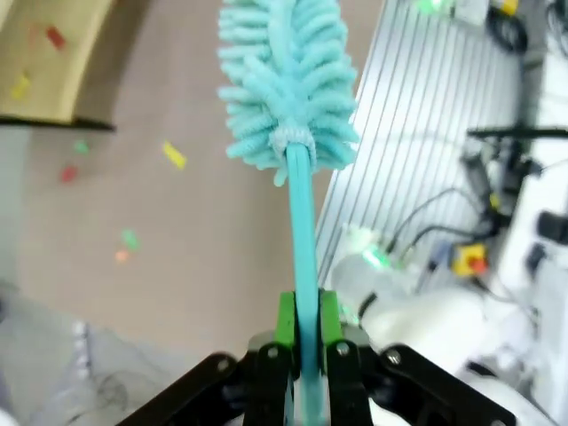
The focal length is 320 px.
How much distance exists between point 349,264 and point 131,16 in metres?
0.677

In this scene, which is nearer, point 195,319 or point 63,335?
point 195,319

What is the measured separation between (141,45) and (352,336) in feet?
1.904

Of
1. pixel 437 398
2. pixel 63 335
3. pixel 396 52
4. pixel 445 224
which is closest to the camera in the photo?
pixel 437 398

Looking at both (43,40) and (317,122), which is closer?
(317,122)

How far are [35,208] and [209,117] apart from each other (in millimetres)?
405

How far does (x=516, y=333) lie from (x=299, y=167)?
890 millimetres

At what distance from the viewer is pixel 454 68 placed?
67.6cm

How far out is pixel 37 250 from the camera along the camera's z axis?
52.5 cm

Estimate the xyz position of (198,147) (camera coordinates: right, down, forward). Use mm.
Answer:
(-151, -120, 523)

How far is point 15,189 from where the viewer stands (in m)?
1.301

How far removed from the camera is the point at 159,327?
583mm

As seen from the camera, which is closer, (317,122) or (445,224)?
(317,122)

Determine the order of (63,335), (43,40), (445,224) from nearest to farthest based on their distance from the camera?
(43,40) → (445,224) → (63,335)

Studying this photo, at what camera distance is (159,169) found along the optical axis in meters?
0.523

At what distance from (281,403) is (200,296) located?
0.528 metres

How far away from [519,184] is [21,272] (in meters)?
1.213

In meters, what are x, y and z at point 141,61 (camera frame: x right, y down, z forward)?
(-0.258, -0.277, 0.482)

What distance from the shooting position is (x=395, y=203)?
0.722 m

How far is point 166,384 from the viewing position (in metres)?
1.616

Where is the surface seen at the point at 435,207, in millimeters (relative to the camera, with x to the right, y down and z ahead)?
(361, -27, 733)

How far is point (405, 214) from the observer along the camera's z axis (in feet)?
2.389

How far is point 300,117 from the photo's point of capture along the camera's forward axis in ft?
0.420
